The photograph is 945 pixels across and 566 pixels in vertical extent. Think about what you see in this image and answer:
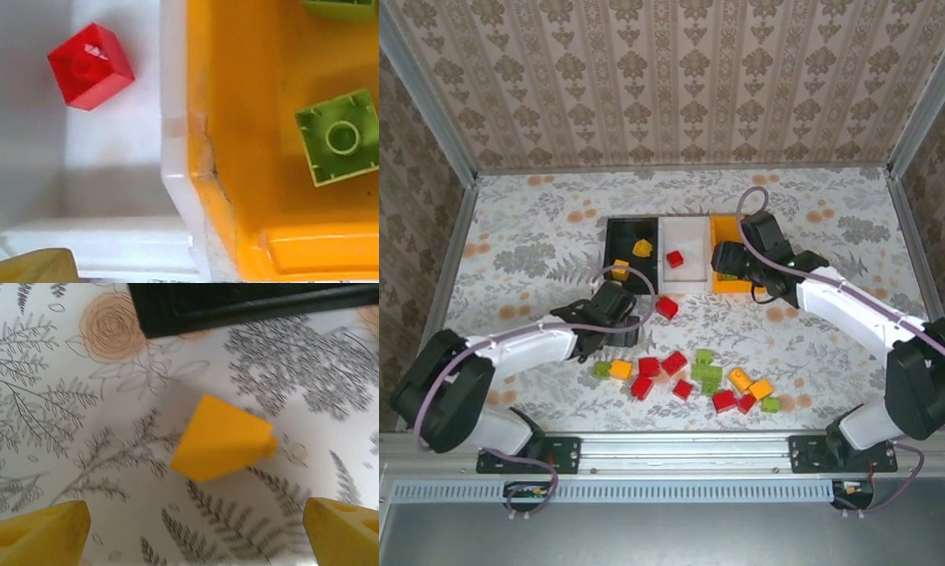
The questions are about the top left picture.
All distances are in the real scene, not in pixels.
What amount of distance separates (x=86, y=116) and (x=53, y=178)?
0.036 m

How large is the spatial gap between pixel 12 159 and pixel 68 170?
38 millimetres

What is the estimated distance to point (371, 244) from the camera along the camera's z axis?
0.175 m

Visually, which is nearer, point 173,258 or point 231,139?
point 231,139

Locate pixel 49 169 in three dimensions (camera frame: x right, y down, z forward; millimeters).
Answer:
(-72, 14, 276)

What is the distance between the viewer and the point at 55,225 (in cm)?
23.9

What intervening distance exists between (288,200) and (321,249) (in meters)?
0.044

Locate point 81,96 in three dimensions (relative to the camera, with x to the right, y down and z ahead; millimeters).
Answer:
(-53, -23, 256)

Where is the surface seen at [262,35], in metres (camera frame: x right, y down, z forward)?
(0.031, -0.045, 0.214)

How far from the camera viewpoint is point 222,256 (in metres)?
0.195

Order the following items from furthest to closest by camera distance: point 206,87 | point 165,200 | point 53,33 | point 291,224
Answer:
1. point 53,33
2. point 165,200
3. point 291,224
4. point 206,87

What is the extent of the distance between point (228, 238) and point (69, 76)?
0.126 m

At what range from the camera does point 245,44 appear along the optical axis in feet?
0.641

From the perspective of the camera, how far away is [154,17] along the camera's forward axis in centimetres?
26.9

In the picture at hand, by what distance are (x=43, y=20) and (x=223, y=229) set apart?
160mm

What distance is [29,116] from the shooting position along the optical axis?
0.861 ft

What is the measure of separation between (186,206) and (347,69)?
98mm

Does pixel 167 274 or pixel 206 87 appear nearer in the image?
pixel 206 87

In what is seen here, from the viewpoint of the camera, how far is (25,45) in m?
0.261

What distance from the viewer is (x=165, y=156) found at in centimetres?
17.3

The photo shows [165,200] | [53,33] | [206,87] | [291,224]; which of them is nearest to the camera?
[206,87]

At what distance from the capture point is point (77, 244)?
0.742 ft

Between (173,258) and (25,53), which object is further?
(25,53)
